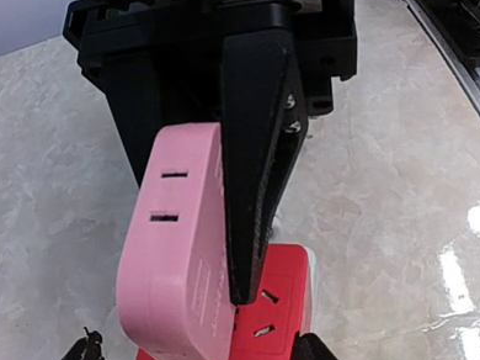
Toward which side of the frame must the red adapter be moved to get to the tilted pink plug? Select left or right.
[A] right
[B] left
[B] left
Against the red adapter, is the tilted pink plug farther from or nearer to the camera? Select farther or closer.
[A] closer
[B] farther
[A] closer
Up or down: which image direction moves the gripper away from the tilted pink plug?
[A] up
[B] down
[B] down
Within the camera frame, is the tilted pink plug situated up or down from the red adapter?
[A] down
[B] up
[B] up
